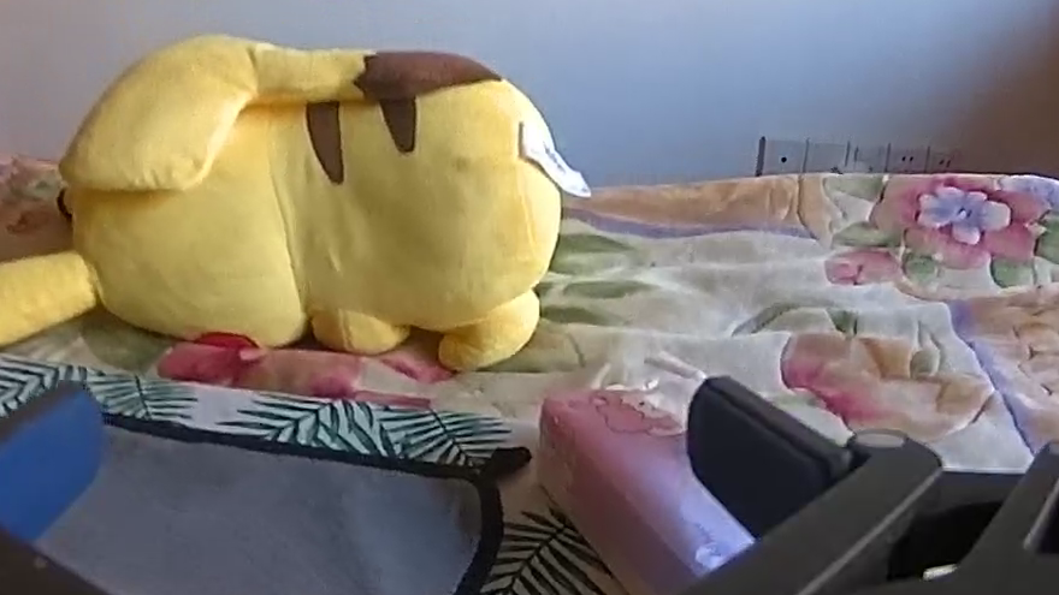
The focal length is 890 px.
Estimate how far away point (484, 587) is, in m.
0.378
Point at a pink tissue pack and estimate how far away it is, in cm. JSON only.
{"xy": [611, 460], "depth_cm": 39.2}
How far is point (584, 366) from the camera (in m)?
0.605
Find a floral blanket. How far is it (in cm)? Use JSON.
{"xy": [933, 309], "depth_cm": 62.6}
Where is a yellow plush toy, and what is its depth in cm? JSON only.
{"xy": [271, 195], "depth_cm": 63.1}
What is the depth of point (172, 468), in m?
0.464
